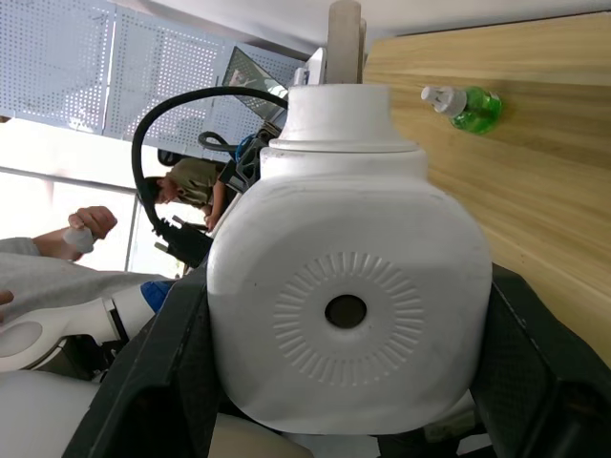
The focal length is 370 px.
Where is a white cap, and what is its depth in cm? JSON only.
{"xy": [449, 100], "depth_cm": 35.1}
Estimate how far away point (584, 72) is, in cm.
30.7
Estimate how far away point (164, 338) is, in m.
0.064
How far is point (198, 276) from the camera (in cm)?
8.1
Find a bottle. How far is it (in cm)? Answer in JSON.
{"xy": [472, 109], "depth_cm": 35.9}
